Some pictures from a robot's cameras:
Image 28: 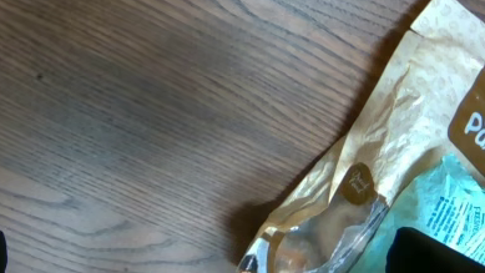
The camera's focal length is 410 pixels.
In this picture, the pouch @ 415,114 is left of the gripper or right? right
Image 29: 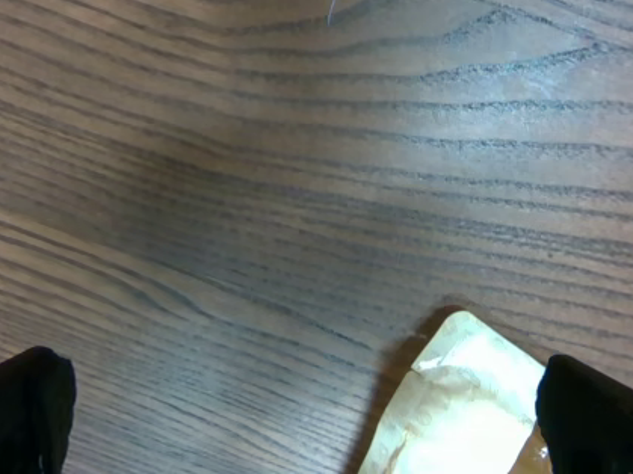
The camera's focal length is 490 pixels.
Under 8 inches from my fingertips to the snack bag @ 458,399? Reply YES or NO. YES
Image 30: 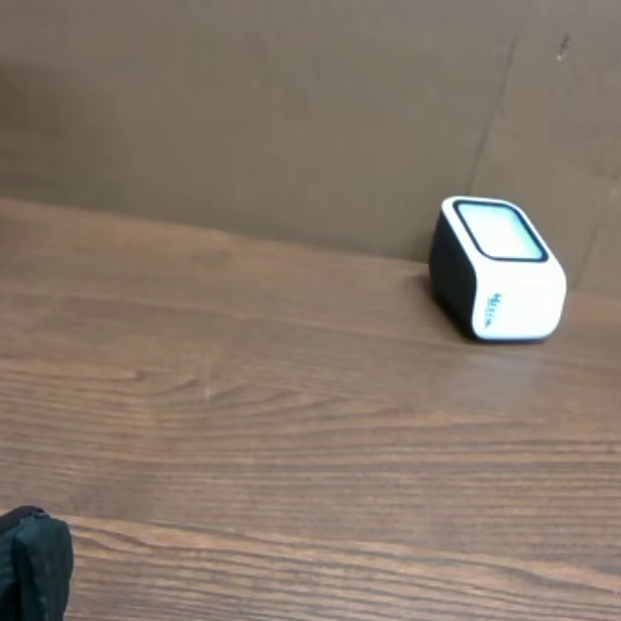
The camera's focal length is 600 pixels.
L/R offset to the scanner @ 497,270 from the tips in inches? 4.8 inches right
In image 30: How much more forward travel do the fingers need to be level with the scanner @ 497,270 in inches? approximately 15.1 inches
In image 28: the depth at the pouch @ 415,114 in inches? approximately 8.2 inches
